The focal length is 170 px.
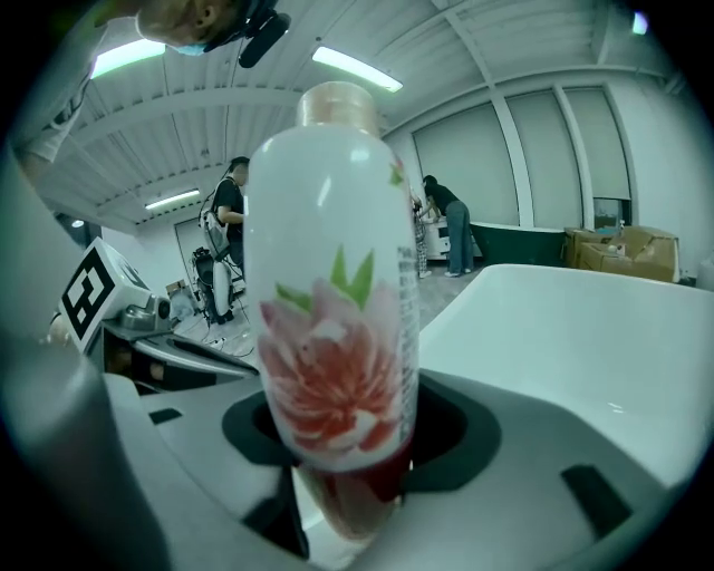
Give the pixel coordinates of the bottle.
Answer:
[333, 323]

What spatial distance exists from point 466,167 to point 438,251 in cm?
160.8

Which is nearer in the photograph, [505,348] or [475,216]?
[505,348]

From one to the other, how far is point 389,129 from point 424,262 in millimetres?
2780

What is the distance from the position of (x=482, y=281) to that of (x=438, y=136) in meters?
3.518

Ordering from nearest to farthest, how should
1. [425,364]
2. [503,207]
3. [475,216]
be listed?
[425,364] → [503,207] → [475,216]

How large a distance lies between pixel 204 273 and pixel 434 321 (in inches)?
120.28

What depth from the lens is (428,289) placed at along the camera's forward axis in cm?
202.0

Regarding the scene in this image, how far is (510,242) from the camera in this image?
5.463 ft

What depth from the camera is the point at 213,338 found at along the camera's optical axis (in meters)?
2.015

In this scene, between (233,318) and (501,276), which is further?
(233,318)

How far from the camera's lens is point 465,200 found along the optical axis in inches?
100.09

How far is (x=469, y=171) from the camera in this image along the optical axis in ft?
7.497

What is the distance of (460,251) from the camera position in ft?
6.811

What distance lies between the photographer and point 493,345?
1.161 ft

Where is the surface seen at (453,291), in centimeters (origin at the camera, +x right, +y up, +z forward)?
(109.4, -7.8, 178.9)

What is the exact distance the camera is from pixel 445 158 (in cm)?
248.4

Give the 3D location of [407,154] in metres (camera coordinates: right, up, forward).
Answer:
(1.025, 2.702, 2.911)

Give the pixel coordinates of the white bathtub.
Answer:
(580, 336)
